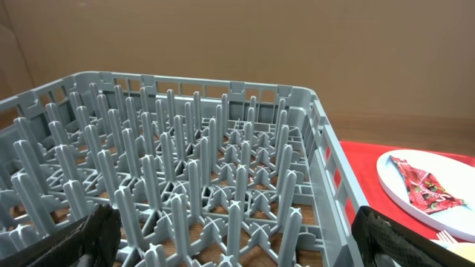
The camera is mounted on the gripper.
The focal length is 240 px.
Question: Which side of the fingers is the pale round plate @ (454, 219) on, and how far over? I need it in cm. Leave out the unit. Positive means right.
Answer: 28.5

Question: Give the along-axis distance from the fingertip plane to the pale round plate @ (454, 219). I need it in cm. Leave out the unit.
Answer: 16.2

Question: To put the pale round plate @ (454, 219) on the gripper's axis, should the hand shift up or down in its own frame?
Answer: down

